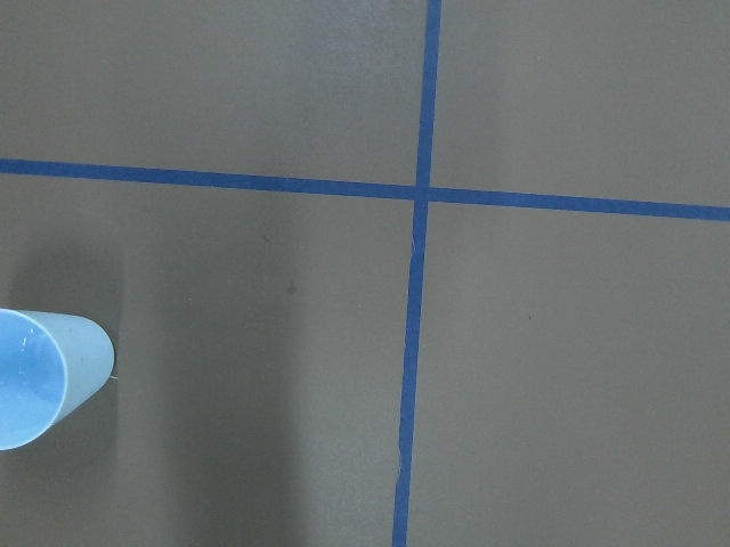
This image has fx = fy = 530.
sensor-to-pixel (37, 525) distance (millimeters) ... 371
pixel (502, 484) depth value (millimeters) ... 383
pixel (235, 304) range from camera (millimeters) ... 375
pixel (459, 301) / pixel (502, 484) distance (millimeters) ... 137
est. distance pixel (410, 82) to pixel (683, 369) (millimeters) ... 292
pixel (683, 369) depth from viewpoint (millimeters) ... 388
